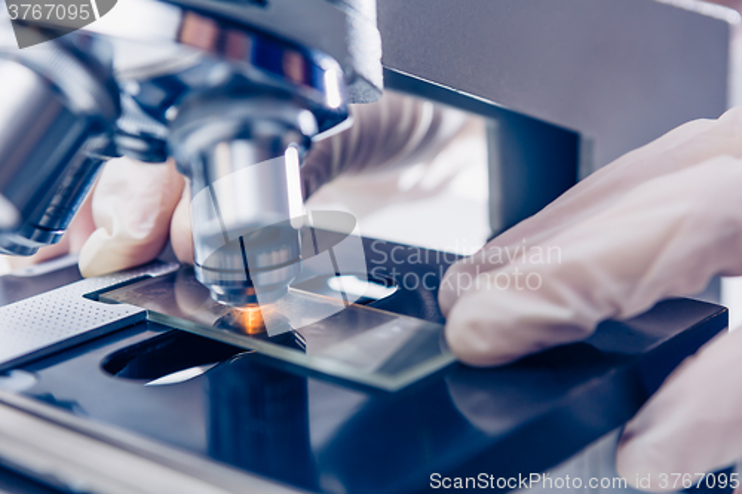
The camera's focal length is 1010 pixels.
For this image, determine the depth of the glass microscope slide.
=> approx. 20.9 cm
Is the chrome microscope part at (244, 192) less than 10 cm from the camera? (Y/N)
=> N
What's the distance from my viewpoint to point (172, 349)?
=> approx. 22.6 cm
